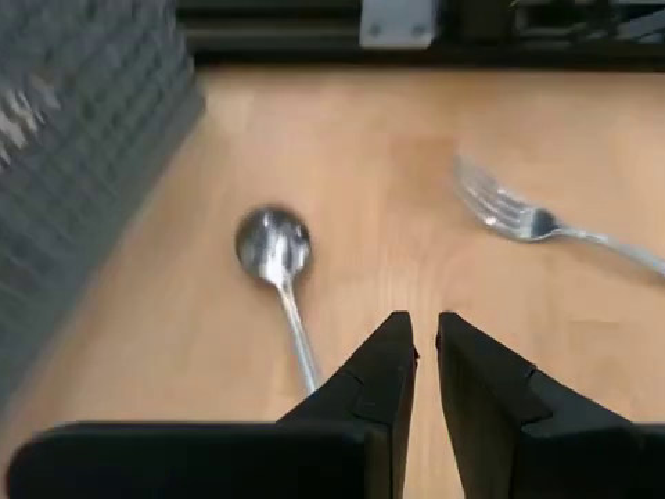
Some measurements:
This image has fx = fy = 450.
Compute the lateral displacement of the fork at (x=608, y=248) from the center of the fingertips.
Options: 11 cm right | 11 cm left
11 cm right
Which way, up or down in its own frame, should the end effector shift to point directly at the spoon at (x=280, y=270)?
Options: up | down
down
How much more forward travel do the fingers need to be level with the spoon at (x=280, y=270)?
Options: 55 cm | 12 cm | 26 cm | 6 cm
12 cm
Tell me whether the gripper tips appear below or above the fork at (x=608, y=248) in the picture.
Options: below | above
below
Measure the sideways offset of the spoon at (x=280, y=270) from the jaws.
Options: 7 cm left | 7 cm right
7 cm left
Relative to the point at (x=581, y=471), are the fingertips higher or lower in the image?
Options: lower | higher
higher
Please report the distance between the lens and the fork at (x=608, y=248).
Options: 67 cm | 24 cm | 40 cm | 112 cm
24 cm
